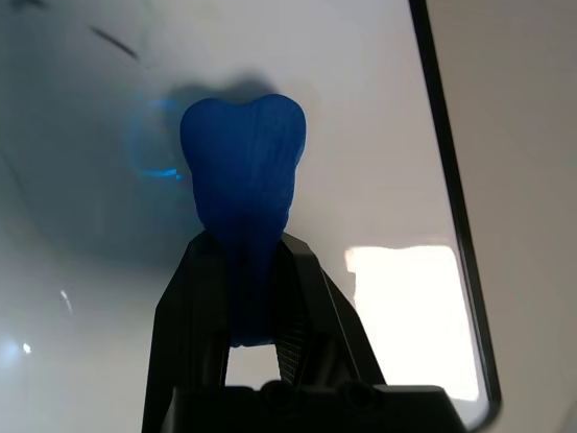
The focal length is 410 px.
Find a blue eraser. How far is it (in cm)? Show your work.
Pixel: (241, 148)
Edges: (243, 104), (243, 344)
Apparent size = 344 - 104 = 240 px
Actual size ≈ 7.3 cm
Distance from the camera = focal length · actual size / apparent size = 410 · 7.3 / 240 = 12.5 cm
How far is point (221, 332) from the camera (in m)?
0.09
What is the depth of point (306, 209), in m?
0.16
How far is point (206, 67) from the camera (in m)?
0.14
